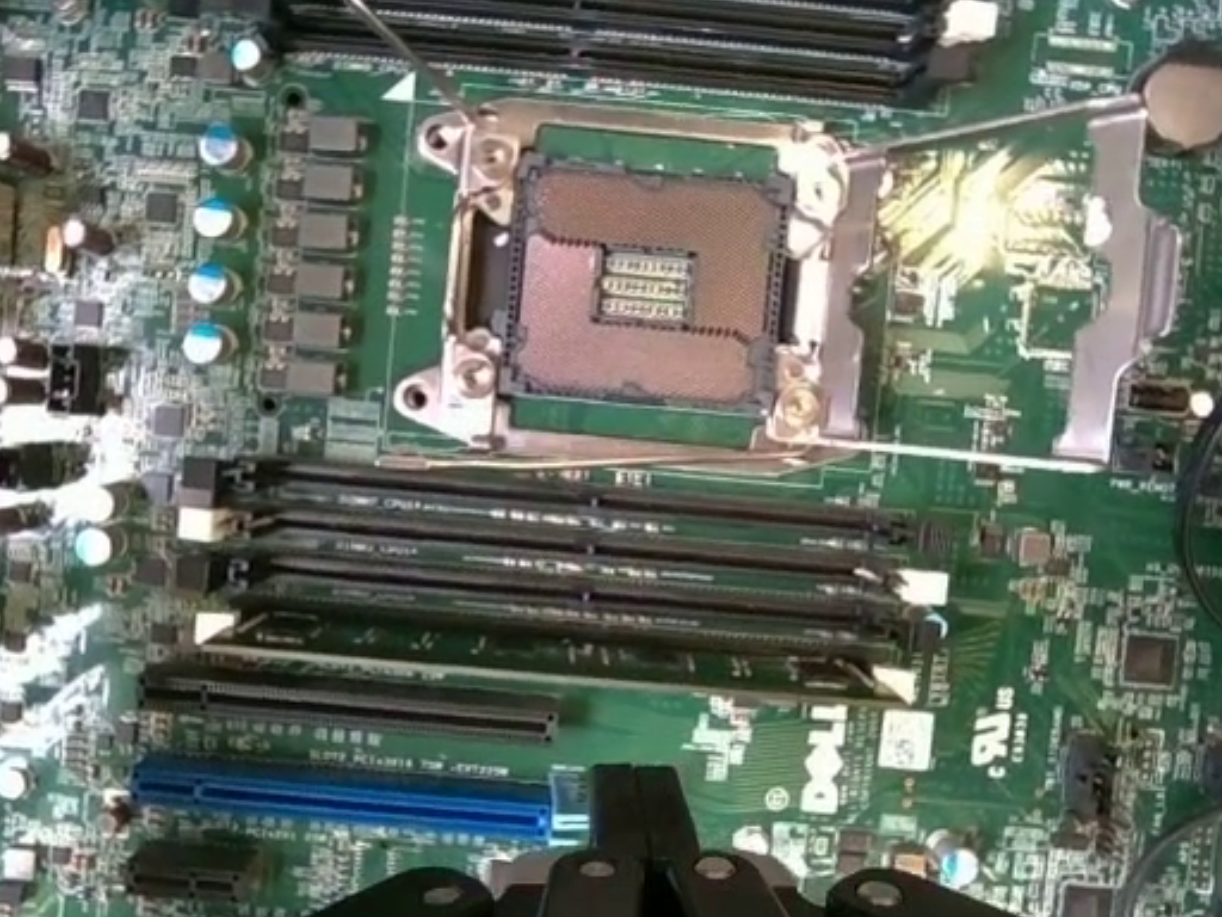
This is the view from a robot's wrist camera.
To grasp the CPU socket, what opening width is needed? Report lengths in cm. Leave out the unit.
=> 5.9
How much distance lies between the ram located at x=569, y=645 and the CPU socket located at x=640, y=287, point to point? Report lengths in cm. Leave out the unit.
=> 7.8
